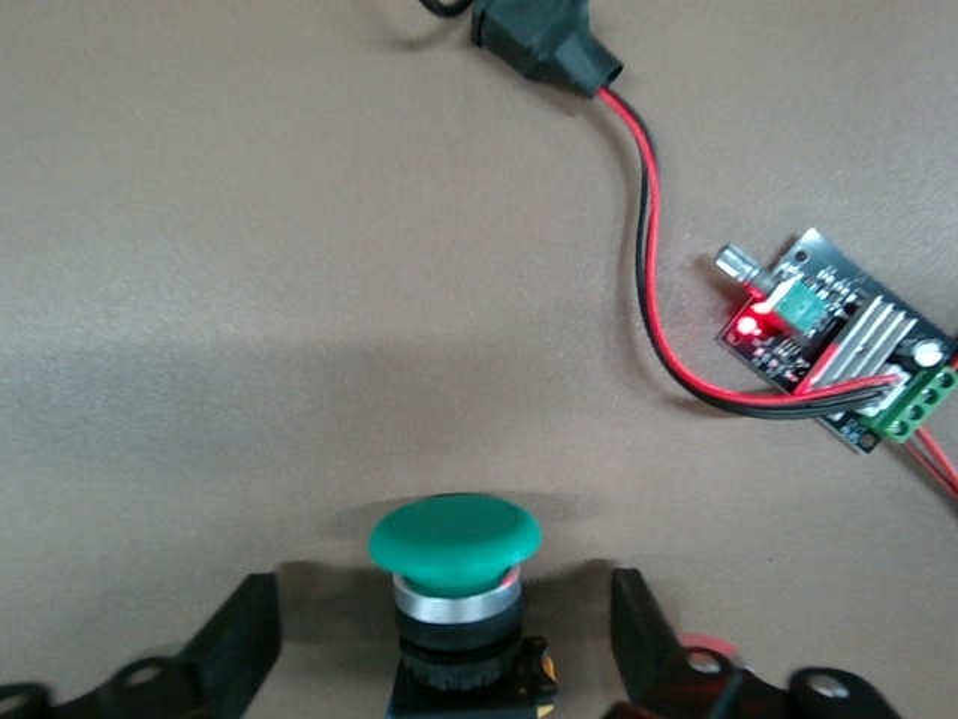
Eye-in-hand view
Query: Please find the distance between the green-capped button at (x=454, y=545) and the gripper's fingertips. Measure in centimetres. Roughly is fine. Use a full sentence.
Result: The green-capped button at (x=454, y=545) lies roughly 5 cm from the fingertips.
